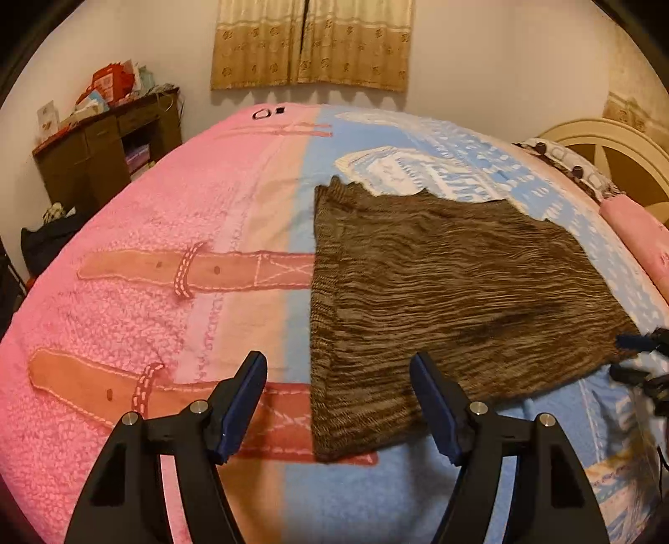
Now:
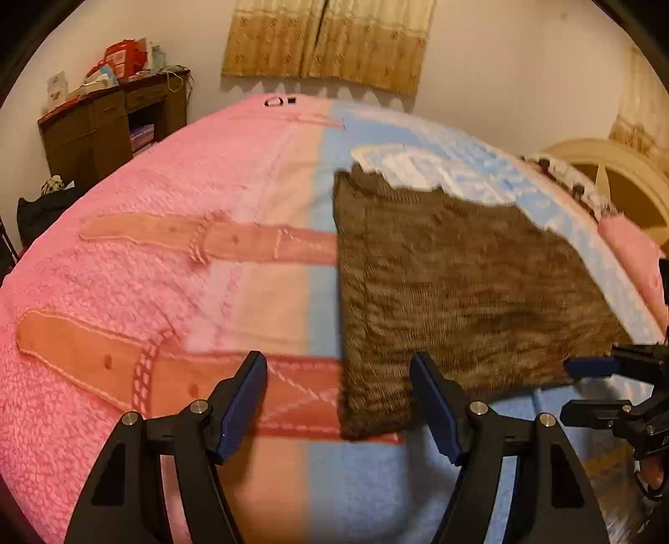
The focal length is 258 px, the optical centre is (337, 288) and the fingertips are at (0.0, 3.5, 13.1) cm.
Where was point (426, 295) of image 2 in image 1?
[402, 312]
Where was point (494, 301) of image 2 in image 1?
[478, 310]
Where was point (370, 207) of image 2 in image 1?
[347, 222]
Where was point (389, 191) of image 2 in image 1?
[369, 202]
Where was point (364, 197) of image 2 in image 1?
[343, 211]
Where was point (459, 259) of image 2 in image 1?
[442, 268]
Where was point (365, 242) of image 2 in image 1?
[339, 262]
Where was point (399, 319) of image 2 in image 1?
[370, 341]
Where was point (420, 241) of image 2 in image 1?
[399, 254]
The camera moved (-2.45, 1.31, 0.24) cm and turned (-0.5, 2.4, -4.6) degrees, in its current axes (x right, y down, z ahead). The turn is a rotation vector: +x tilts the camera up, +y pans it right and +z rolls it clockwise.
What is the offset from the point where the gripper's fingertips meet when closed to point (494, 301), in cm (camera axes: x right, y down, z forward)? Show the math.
Match in image 1: (478, 310)
Lens distortion: too large to triangulate
Depth by eye ≈ 17.1 cm
Right of the camera ≈ 12.0 cm
Down from the camera ≈ 1.0 cm
Offset = (right, down, depth) − fingertips = (12.0, 1.0, 17.1) − (0.0, 3.5, 13.1) = (12.0, -2.5, 4.0) cm
Between the fingers? no
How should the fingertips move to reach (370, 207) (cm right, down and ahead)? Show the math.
Match in image 1: (347, 222)
Lens distortion: small
Corrected for the turn = (347, 222) rotated by (0.5, -2.4, 4.6) degrees = (342, 220)
Disparity in x = 342 − 370 = -28 px
Pixels from centre = 342 − 337 = 5 px
Depth = (focal length × move right − pixels from centre × move ahead) / disparity = (258 × (-2.45) − 5 × 0.24) / (-28) = (-632.1 − 1.2) / (-28) = -633.3 / (-28) = 22.6 cm
Right of the camera ≈ 3.0 cm
Down from the camera ≈ -7.4 cm
Offset = (right, down, depth) − fingertips = (3.0, -7.4, 22.6) − (0.0, 3.5, 13.1) = (3.0, -10.9, 9.5) cm
Between the fingers? no
